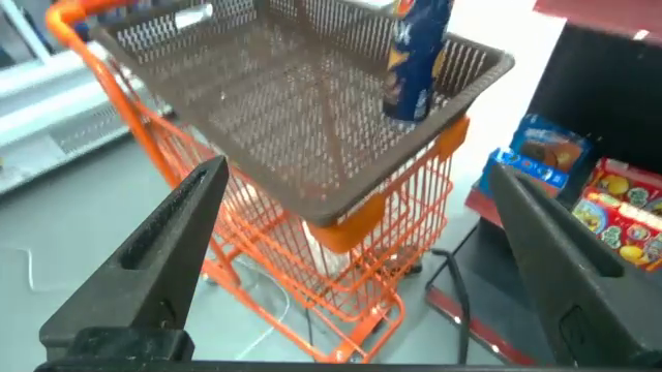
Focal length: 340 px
The distance between the lens and the spot at (446, 52) is 48.7 cm.
The z-distance from the camera to the spot at (580, 312) is 7.9 cm.
Straight-line distance, the spot at (537, 224) to the spot at (433, 298): 105.9 cm.
Straight-line distance, the spot at (580, 312) to the spot at (413, 38): 35.7 cm.
In the comparison between the spot at (413, 38) and the spot at (537, 224), the closer to the camera is the spot at (537, 224).
The Euclidean distance from the spot at (57, 212) to the spot at (415, 68) measures 158.2 cm.
Seen from the camera, the spot at (433, 298) lies at a depth of 106.9 cm.
Of the two, the spot at (57, 212) and the spot at (415, 68), the farther is the spot at (57, 212).
